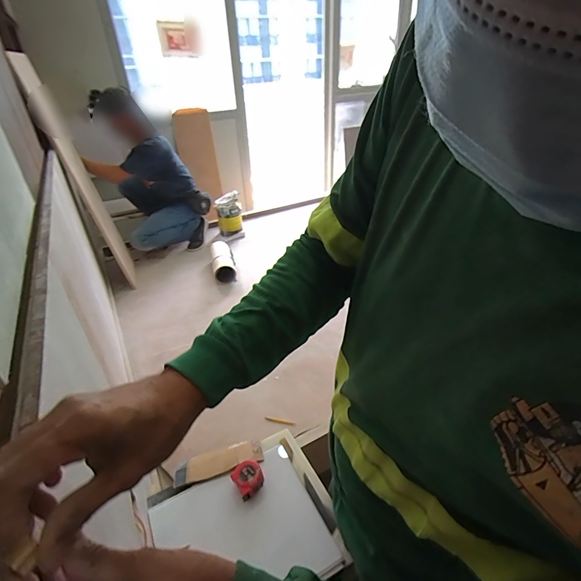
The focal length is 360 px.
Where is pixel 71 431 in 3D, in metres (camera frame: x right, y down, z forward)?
(-0.146, 0.094, 0.240)

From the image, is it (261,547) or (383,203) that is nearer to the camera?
(383,203)

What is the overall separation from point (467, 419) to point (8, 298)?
22.92 inches

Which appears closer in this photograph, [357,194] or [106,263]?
[357,194]

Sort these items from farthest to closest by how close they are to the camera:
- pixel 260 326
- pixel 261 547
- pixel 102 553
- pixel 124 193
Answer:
pixel 124 193 → pixel 261 547 → pixel 260 326 → pixel 102 553

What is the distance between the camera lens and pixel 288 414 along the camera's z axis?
126.1 centimetres

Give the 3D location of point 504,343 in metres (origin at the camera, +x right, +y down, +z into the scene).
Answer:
(0.122, 0.030, 0.204)

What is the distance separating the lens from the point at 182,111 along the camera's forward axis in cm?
244.4

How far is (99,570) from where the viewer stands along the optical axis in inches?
9.78

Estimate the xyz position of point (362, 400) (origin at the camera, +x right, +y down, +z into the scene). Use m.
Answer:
(0.072, 0.109, 0.354)

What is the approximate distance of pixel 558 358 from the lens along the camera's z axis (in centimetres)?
17.8

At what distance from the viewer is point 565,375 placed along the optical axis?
17.6cm

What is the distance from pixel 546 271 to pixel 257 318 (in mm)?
253

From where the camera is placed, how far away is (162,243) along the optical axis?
2242mm

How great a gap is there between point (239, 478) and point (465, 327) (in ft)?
2.328

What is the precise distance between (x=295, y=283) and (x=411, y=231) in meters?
0.162

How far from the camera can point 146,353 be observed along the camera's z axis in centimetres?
151.6

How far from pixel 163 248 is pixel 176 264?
19.4 cm

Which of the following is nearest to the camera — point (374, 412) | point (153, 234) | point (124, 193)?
point (374, 412)

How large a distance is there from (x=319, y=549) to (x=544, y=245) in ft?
2.443

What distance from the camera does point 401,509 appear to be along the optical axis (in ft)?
1.057

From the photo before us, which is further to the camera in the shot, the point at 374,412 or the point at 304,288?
the point at 304,288

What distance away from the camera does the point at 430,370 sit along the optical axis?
25.5cm
